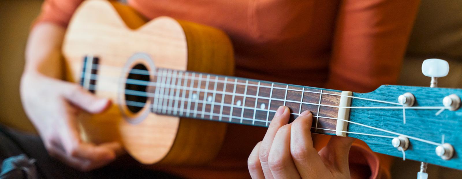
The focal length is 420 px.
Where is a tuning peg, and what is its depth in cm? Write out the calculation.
Location: (435, 70)
Opposite edges: (427, 76), (445, 60)
Size in pixels = sqrt((445 - 427)^2 + (76 - 60)^2) = 24 px
True size ≈ 1.7 cm
Depth = focal length * true size / size in pixels = 420 * 1.7 / 24 = 29.8 cm
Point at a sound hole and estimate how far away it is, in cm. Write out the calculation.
Location: (137, 89)
Opposite edges: (134, 112), (139, 63)
Size in pixels = sqrt((139 - 134)^2 + (112 - 63)^2) = 49 px
True size ≈ 6.1 cm
Depth = focal length * true size / size in pixels = 420 * 6.1 / 49 = 52.3 cm
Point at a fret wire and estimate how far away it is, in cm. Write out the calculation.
Location: (223, 98)
Opposite edges: (220, 120), (226, 77)
Size in pixels = sqrt((226 - 220)^2 + (120 - 77)^2) = 43 px
True size ≈ 4.3 cm
Depth = focal length * true size / size in pixels = 420 * 4.3 / 43 = 42.0 cm
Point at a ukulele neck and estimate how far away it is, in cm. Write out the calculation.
Location: (245, 100)
Opposite edges: (148, 90), (346, 111)
Size in pixels = sqrt((346 - 148)^2 + (111 - 90)^2) = 199 px
True size ≈ 19.2 cm
Depth = focal length * true size / size in pixels = 420 * 19.2 / 199 = 40.5 cm
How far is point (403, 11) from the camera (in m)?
0.412
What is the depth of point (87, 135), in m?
0.554
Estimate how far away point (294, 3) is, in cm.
43.0
